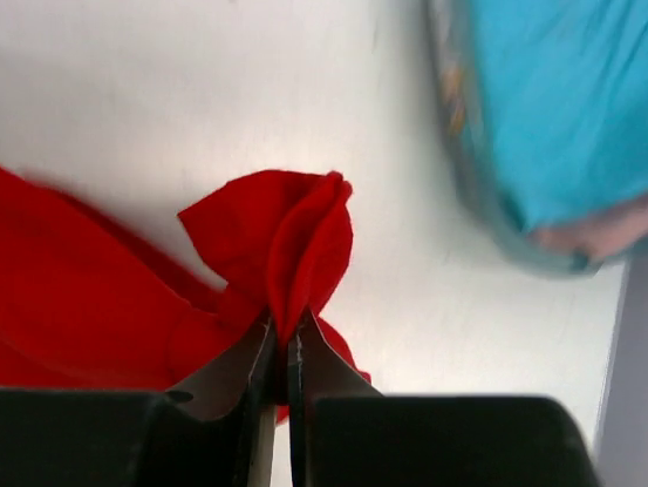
Input: What's the z-distance of the point at 584,58 from the camera (inches)? Return JSON.
Output: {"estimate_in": 14.0}
Input: Estimate the distance from the camera to the point at 558,157. Use inches. Return JSON.
Output: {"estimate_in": 13.6}
Input: is the camera less than 9 inches away from the point at 465,97
Return JSON.
Output: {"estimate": false}
Input: quick check: the point at 589,231 or the point at 502,315 closer to cam? Return JSON.
Output: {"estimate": "point at 589,231"}
Input: Please tell me the depth of the point at 406,414 as seen from the camera. Use inches. Return JSON.
Output: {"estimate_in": 1.3}
Input: How far back from the lens is the point at 477,242 (inches)? Return JSON.
Output: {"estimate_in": 15.4}
